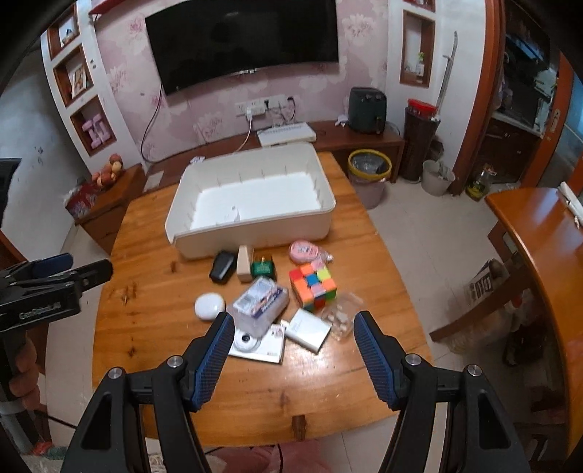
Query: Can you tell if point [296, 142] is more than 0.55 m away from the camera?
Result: yes
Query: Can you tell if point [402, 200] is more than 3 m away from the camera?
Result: no
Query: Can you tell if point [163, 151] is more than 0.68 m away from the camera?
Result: yes
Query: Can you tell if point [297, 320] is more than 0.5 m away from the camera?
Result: no
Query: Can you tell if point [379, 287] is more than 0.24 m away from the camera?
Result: yes
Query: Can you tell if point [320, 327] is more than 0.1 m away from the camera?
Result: yes
